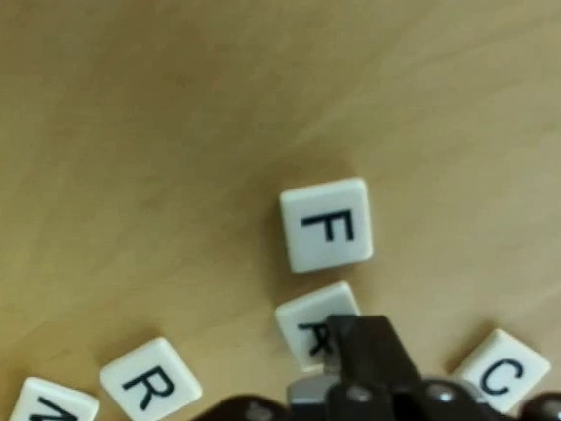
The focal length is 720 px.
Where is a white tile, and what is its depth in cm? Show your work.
Pixel: (327, 218)
Edge pixels: (285, 232), (370, 217)
Apparent size = sqrt((370 - 285)^2 + (232 - 217)^2) = 86 px
Actual size: about 1.9 cm
Distance = focal length * actual size / apparent size = 720 * 1.9 / 86 = 15.9 cm
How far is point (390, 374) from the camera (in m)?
0.138
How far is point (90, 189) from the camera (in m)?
0.152
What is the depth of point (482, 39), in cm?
14.3
